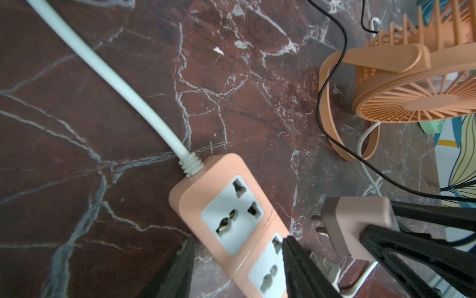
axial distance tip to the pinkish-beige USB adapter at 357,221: 0.9 inches
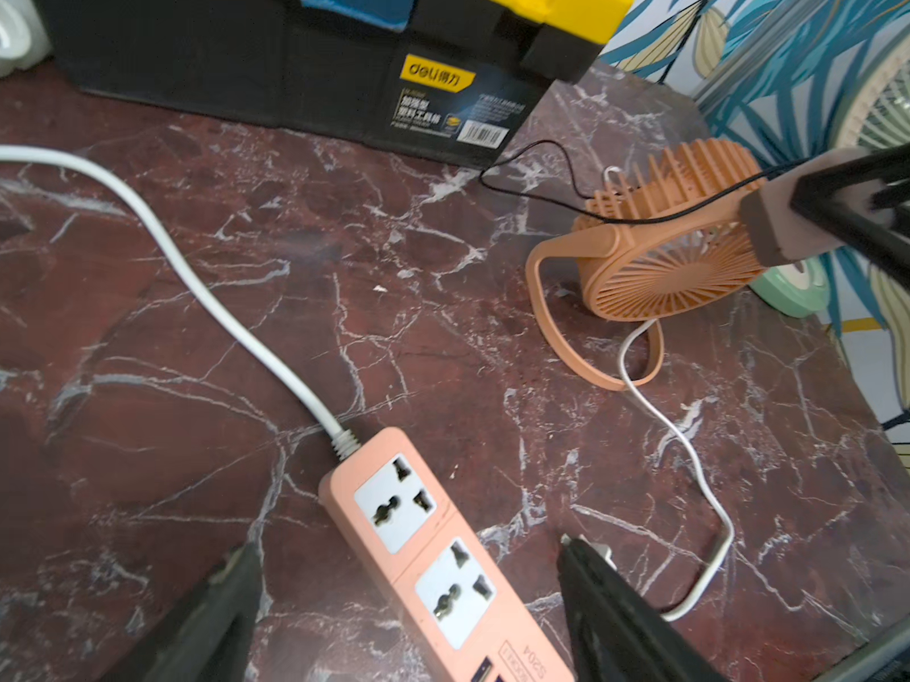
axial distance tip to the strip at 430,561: 2.4 inches
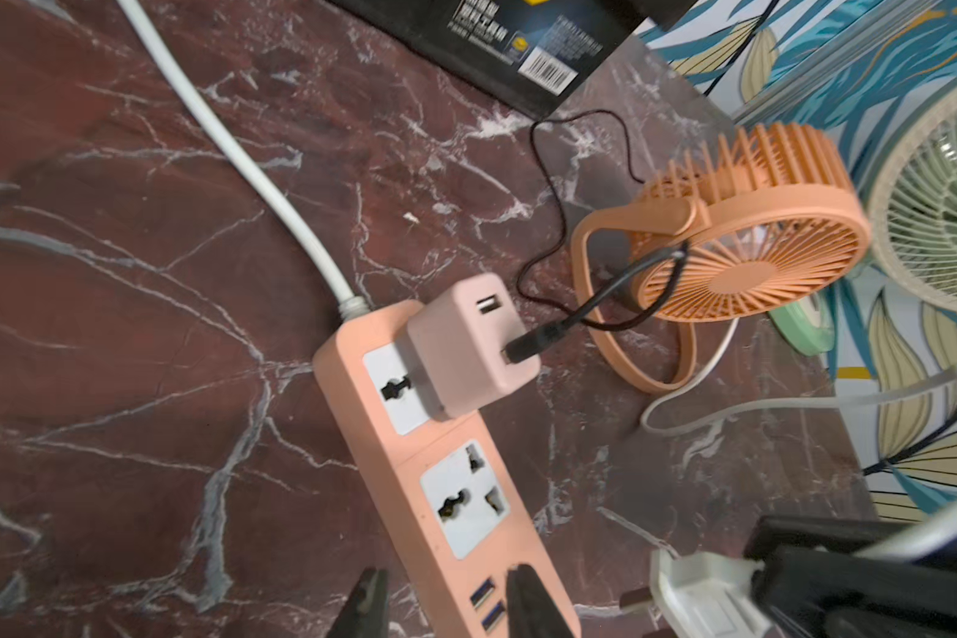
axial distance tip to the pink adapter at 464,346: 2.5 inches
